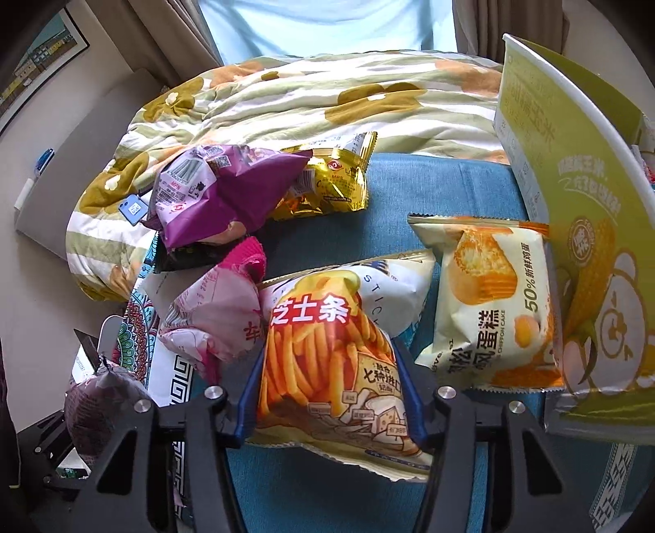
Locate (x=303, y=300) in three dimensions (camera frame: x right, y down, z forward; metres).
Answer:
(-0.010, 0.008, 0.100)

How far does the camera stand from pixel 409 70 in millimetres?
533

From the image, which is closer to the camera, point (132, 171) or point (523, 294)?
point (523, 294)

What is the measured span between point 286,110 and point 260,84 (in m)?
0.204

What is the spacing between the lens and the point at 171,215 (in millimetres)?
119

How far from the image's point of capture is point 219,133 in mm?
653

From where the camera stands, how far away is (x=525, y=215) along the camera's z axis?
16.1 cm

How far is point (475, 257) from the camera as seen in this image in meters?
0.107

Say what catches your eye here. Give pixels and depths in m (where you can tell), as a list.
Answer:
- green cardboard box (573,163)
- chiffon cake bag (486,303): 0.097 m
- orange cheese-stick bag (327,349): 0.085 m
- flowered quilt (327,94): 0.571 m
- blue tablecloth (430,189): 0.191 m
- purple bag (221,192): 0.138 m

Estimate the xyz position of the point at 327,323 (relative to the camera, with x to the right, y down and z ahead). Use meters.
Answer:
(0.000, 0.016, 0.090)

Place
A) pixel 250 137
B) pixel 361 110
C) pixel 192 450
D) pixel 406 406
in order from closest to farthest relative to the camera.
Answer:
pixel 192 450, pixel 406 406, pixel 361 110, pixel 250 137

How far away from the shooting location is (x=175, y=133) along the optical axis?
67.4cm

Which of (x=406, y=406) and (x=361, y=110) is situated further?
(x=361, y=110)

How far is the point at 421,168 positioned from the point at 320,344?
0.190 metres

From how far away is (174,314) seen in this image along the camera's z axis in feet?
0.401

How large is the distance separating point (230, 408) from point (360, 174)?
163mm

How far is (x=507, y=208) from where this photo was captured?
16.8 centimetres

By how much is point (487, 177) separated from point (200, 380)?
1.010 ft
